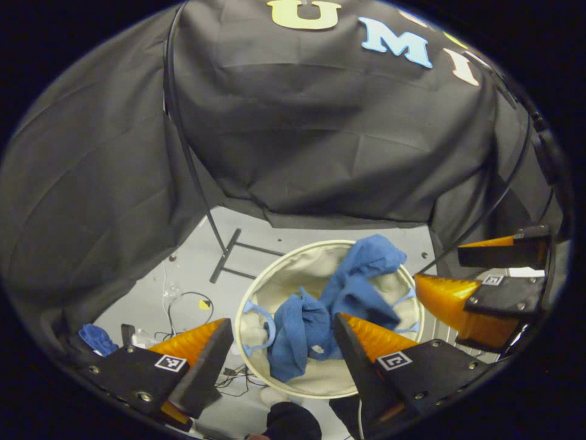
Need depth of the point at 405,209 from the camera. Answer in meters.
approx. 0.843 m
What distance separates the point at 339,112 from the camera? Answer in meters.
approx. 0.589 m
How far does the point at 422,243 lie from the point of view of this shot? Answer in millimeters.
approx. 901 mm
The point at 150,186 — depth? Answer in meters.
approx. 0.677 m
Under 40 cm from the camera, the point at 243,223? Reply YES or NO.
NO
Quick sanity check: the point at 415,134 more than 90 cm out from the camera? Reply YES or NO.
NO
